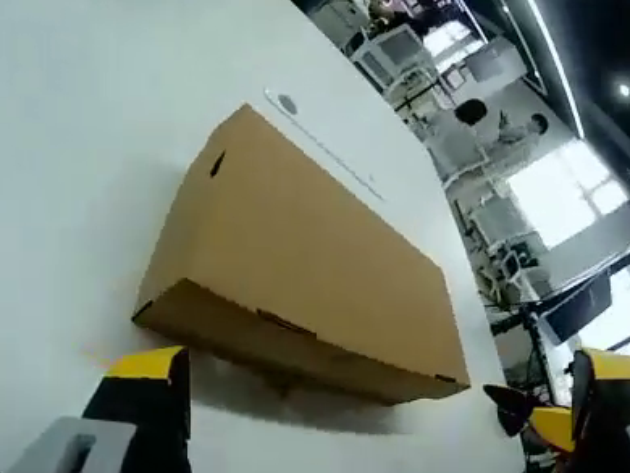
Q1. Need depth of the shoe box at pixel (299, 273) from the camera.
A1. 20.4 cm

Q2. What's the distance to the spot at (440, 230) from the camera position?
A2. 83.3 cm

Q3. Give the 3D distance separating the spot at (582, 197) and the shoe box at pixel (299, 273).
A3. 556.1 cm

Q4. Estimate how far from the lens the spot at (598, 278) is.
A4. 67.0 cm

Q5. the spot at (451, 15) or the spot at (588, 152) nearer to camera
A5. The spot at (451, 15)

